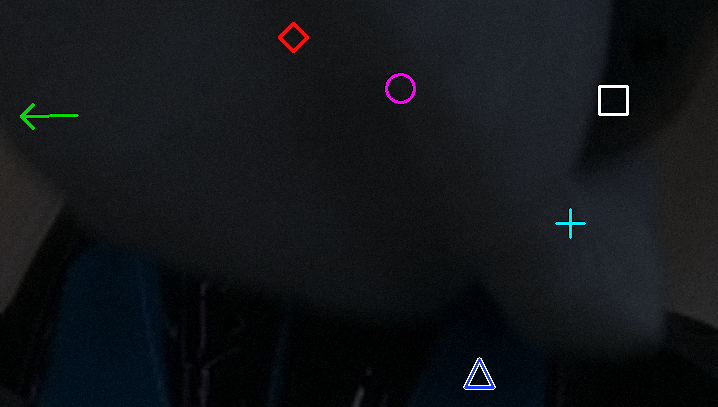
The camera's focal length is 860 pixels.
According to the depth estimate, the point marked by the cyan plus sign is 7.1 centimetres from the camera.
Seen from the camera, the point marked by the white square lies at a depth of 7.5 centimetres.
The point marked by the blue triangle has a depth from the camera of 7.8 centimetres.
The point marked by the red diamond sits 6.3 centimetres from the camera.
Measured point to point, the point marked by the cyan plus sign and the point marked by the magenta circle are 1.8 centimetres apart.
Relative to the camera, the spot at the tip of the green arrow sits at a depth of 6.6 centimetres.
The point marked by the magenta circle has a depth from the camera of 6.3 centimetres.
